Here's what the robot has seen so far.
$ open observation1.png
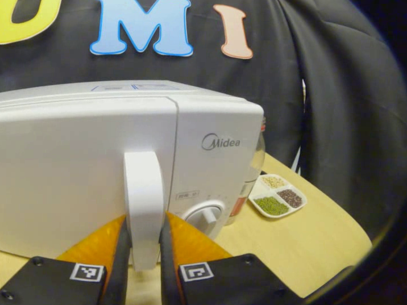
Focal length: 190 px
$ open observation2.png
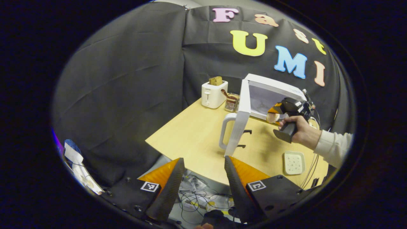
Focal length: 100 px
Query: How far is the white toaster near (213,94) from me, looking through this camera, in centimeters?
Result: 65.0
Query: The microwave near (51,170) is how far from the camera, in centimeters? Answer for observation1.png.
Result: 8.7
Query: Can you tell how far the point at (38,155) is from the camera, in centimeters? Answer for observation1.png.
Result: 7.9
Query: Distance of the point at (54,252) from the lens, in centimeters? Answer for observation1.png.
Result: 12.2
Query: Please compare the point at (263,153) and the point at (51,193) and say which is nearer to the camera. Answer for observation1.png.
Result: point at (51,193)
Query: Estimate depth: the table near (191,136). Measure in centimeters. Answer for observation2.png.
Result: 51.2
